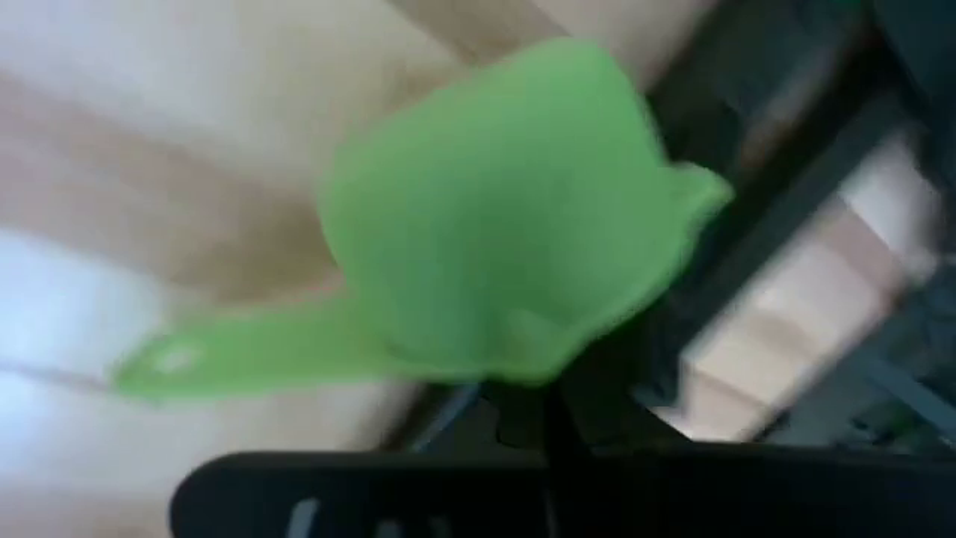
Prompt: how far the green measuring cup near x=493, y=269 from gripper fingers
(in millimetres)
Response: 25

